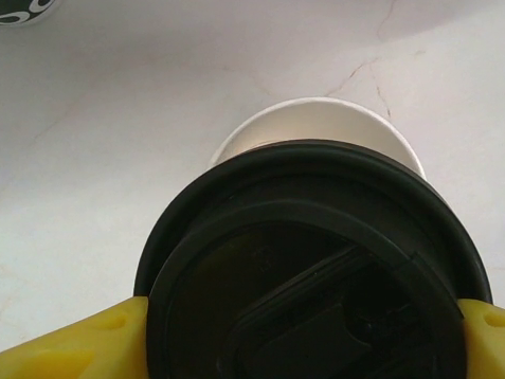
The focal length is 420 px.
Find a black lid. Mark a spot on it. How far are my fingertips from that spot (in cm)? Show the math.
Where the fingertips would meet: at (307, 325), depth ≈ 9.4 cm
Black lid: at (305, 272), depth ≈ 8.4 cm
Ahead = object depth − fingertip depth = 8.4 − 9.4 = -1.0 cm
Right of the fingertips ≈ -0.1 cm
Down from the fingertips ≈ -1.4 cm
Distance = √(ahead² + right² + down²) = √((-1.0)² + (-0.1)² + (-1.4)²) = 1.7 cm
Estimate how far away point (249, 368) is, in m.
0.09
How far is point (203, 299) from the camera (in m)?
0.09
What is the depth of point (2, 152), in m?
0.23
